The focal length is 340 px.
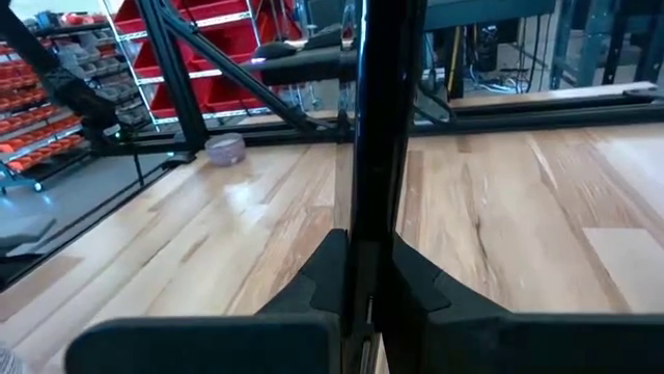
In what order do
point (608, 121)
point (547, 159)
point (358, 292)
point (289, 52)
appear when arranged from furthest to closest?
point (289, 52), point (608, 121), point (547, 159), point (358, 292)

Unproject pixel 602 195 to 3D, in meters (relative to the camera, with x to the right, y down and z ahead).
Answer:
(0.254, 0.006, 0.314)

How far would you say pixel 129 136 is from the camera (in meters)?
0.73

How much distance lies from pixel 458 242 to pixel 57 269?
1.343ft

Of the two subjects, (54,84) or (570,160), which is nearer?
(570,160)

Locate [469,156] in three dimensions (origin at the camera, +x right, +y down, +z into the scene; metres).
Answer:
(0.177, -0.042, 0.428)

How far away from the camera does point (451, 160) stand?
1.403ft

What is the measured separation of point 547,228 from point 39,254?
540 millimetres

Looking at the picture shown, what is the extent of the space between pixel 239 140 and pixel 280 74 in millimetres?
356

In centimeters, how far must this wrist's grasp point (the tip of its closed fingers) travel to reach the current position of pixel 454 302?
4.8

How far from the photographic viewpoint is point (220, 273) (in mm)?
309

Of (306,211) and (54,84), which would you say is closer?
(306,211)

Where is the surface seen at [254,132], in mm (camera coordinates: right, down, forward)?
(-135, -104, 618)

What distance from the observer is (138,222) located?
42.2cm

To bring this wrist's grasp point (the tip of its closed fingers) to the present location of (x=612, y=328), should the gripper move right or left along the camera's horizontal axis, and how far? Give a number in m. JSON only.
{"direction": "right", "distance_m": 0.019}

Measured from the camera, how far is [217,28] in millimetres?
2449

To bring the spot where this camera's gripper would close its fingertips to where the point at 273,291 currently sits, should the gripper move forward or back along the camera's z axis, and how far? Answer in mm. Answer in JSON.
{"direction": "forward", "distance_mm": 170}

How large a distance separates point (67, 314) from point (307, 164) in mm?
311

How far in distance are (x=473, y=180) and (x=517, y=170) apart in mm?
51

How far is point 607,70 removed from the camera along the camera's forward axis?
192.0 cm

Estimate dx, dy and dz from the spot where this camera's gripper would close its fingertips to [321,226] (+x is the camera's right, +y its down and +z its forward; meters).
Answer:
(-0.019, 0.019, 0.238)

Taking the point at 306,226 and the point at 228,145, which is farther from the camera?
the point at 228,145

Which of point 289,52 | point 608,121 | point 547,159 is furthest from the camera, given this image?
point 289,52

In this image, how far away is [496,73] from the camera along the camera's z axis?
10.298ft

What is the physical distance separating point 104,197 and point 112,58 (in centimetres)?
418.4

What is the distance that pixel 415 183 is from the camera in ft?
1.29

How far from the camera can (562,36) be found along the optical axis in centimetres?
234.5
